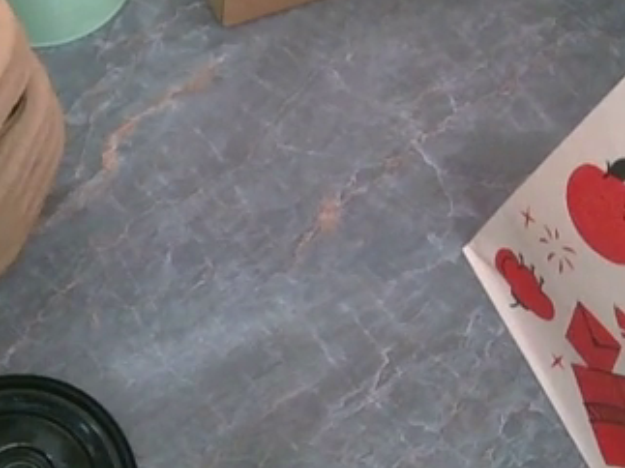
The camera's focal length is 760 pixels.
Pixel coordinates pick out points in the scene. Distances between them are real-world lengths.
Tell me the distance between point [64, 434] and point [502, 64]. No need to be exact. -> 12 in
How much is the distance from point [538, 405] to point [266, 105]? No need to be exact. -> 8 in
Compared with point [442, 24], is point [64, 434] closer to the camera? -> Yes
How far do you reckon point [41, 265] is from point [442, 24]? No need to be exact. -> 10 in
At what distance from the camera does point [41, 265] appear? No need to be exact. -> 14 in
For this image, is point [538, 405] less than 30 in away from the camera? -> Yes
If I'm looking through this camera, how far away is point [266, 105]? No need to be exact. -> 16 in
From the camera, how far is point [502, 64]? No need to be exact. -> 17 in
